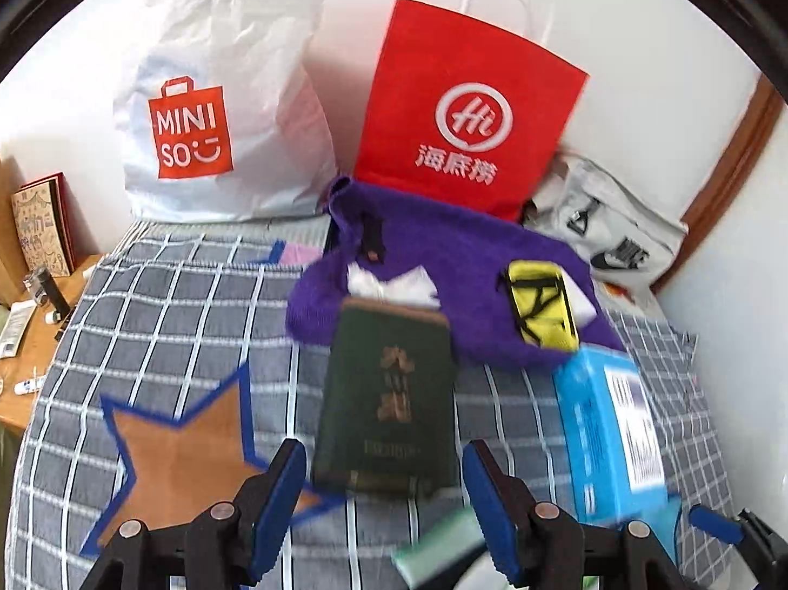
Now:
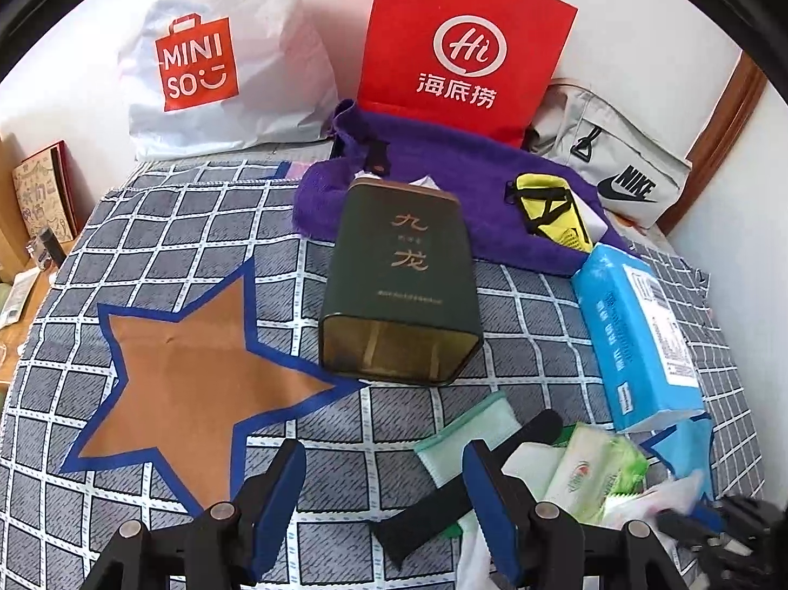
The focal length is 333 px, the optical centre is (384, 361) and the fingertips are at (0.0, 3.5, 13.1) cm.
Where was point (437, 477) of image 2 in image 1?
[409, 581]
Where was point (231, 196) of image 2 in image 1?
[225, 283]
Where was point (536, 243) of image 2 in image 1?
[521, 348]
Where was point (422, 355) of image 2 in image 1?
[403, 476]
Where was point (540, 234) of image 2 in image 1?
[527, 331]
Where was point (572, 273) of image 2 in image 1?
[555, 371]
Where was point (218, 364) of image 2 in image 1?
[218, 474]
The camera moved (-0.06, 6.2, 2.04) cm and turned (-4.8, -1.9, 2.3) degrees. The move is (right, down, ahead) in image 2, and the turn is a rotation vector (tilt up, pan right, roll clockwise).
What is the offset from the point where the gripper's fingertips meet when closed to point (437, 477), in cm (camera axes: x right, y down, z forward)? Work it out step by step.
In image 1: (409, 581)
Lens distortion: too large to triangulate
Depth by eye ≈ 17.3 cm
Right of the camera ≈ 2.9 cm
Down from the camera ≈ 6.3 cm
From the fingertips = (right, down, depth) - fingertips = (2.9, 6.3, 17.3) - (0.0, 3.5, 13.1) = (2.9, 2.8, 4.2) cm
Between the fingers? no
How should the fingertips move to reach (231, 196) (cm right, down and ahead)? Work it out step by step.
In image 1: (225, 283)
Lens distortion: too large to triangulate
Depth by eye ≈ 25.6 cm
Right of the camera ≈ -14.1 cm
Down from the camera ≈ -15.2 cm
From the fingertips = (right, down, depth) - fingertips = (-14.1, -15.2, 25.6) - (0.0, 3.5, 13.1) = (-14.1, -18.7, 12.5) cm
Between the fingers? no
